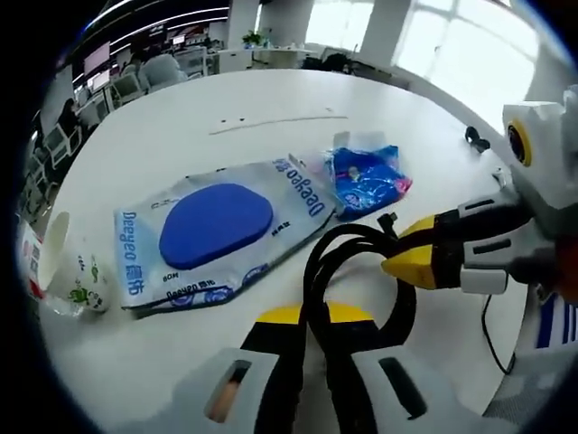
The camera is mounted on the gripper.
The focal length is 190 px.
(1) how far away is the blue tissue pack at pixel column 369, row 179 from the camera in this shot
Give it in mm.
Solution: 222 millimeters
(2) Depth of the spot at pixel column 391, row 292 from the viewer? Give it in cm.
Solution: 15.7 centimeters
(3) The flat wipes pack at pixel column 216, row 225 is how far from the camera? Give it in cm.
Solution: 15.1 centimeters
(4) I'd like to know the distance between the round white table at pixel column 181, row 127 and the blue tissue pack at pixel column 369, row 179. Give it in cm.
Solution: 34.1 centimeters
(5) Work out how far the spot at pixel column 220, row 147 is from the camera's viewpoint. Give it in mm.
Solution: 238 millimeters
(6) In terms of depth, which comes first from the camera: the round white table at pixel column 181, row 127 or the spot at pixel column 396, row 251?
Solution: The spot at pixel column 396, row 251
